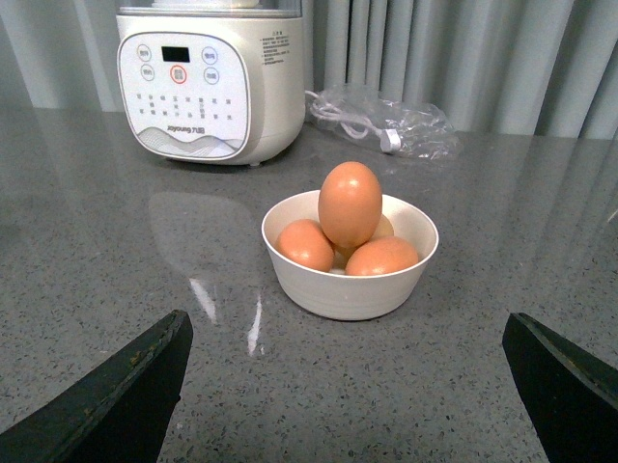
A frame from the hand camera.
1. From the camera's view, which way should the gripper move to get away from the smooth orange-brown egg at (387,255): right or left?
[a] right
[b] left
[b] left
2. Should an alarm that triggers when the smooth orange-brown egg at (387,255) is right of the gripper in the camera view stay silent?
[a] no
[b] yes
[a] no
